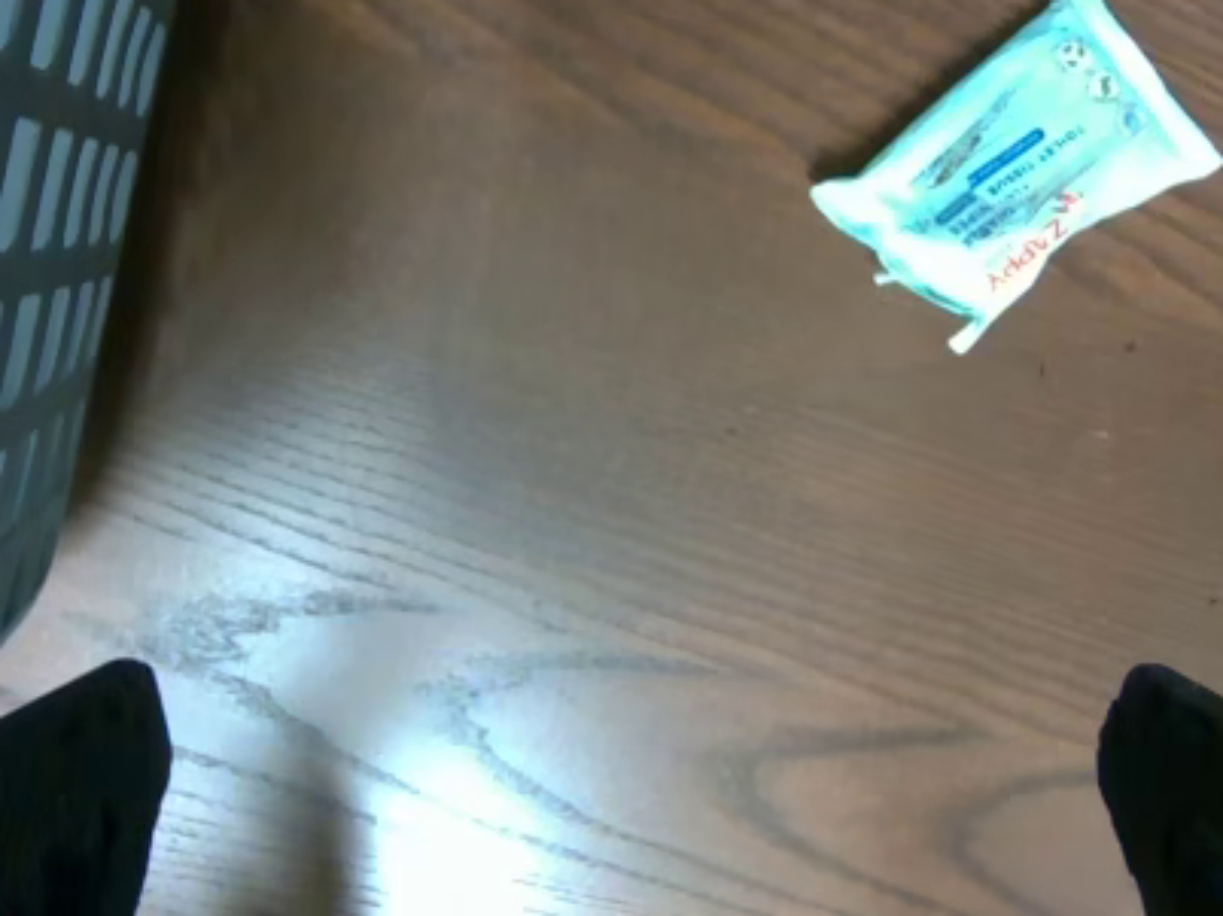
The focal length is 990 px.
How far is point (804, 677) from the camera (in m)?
0.383
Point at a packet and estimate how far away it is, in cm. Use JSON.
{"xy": [1057, 138], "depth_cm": 34.1}
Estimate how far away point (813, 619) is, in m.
0.381
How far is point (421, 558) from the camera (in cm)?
35.1
